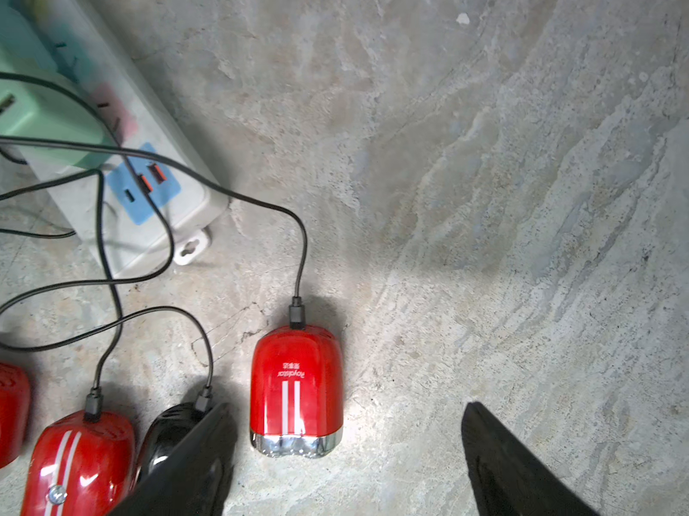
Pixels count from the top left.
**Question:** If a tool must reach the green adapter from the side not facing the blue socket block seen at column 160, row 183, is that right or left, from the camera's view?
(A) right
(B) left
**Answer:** B

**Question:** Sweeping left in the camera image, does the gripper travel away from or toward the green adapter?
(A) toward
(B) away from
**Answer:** A

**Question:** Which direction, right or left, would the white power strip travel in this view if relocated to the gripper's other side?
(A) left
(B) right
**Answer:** B

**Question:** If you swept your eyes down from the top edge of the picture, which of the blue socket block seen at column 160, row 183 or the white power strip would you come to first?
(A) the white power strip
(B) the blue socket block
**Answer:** A

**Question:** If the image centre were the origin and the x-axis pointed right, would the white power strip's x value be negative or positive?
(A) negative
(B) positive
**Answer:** A

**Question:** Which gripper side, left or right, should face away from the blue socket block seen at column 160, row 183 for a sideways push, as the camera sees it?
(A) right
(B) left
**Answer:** A

